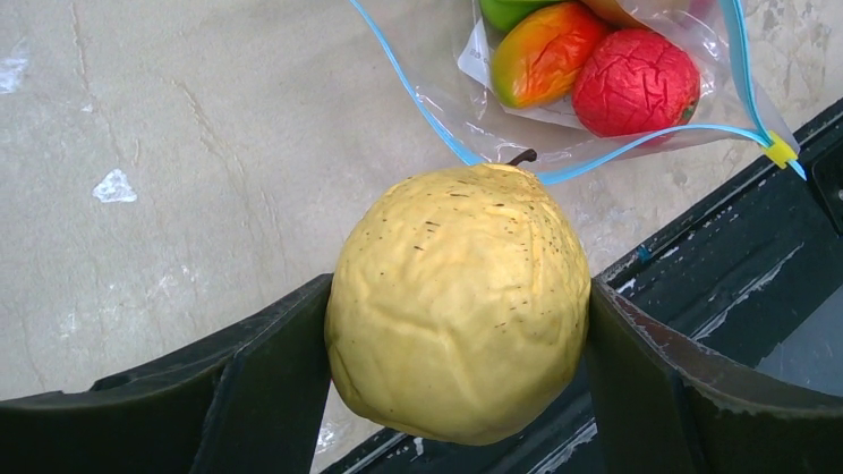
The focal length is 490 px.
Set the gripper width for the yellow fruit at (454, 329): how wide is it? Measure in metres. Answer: I'd estimate 0.065 metres.
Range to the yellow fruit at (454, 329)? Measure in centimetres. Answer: The camera is 10.6 centimetres from the yellow fruit at (454, 329).
